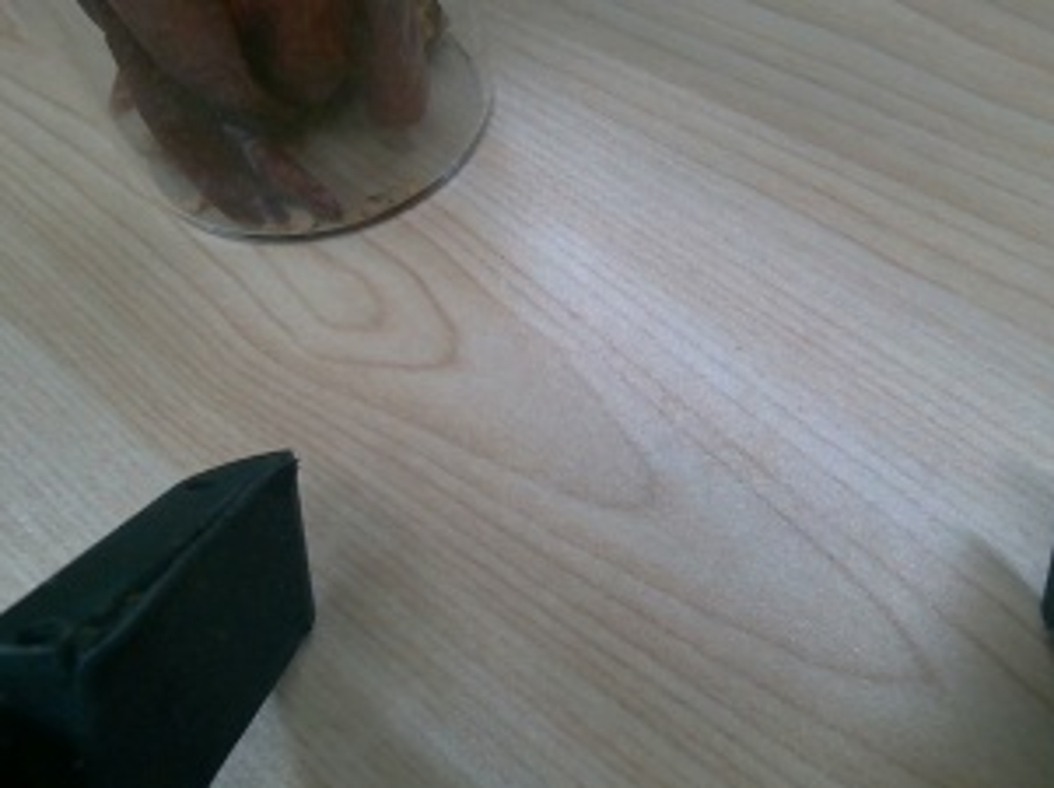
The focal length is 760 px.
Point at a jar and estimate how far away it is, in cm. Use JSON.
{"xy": [295, 106], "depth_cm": 10.6}
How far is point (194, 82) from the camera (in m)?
0.101
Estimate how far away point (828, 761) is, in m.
0.087
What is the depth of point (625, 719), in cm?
9.0
